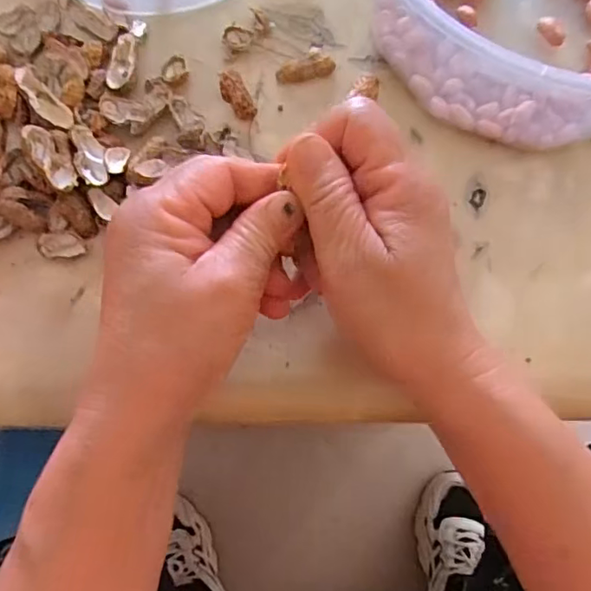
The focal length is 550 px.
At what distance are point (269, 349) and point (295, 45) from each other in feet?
0.577

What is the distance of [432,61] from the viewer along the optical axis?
0.304 meters

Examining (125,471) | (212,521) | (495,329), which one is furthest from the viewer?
(212,521)

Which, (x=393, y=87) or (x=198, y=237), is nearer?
(x=198, y=237)

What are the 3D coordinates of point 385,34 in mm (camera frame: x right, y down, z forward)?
(50, -146, 307)

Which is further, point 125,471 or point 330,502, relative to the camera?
point 330,502

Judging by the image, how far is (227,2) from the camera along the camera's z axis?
1.050 ft

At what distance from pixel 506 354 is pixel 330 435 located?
0.525 m

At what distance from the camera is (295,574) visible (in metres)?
0.720

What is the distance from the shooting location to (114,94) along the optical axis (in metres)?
0.298

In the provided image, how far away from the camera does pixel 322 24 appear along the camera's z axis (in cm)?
31.7

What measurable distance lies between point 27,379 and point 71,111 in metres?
0.139

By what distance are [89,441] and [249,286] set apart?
78 mm

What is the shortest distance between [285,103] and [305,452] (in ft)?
1.851

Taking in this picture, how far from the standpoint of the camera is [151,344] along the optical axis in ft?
0.617

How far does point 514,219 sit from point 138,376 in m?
0.211

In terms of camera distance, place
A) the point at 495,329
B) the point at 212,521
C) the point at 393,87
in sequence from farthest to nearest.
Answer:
the point at 212,521 > the point at 393,87 > the point at 495,329

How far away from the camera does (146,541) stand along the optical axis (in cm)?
21.1

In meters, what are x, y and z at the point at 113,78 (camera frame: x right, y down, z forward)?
(-0.099, -0.118, 0.298)

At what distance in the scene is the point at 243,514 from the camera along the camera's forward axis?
0.743 m

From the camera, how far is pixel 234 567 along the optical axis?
0.720 metres

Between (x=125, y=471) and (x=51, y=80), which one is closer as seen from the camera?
(x=125, y=471)

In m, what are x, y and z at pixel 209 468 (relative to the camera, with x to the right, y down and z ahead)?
(-0.118, 0.236, 0.750)
